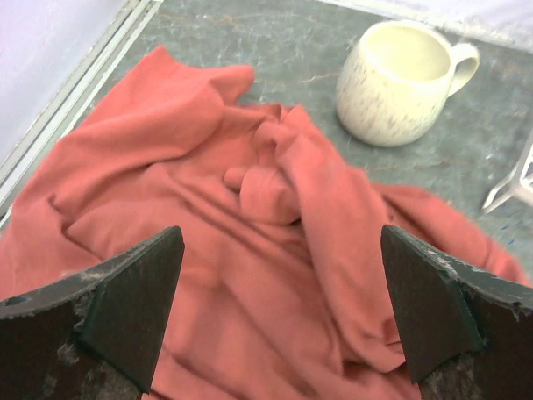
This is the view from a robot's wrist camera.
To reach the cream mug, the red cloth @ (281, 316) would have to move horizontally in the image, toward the right.
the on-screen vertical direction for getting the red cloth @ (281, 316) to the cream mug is up
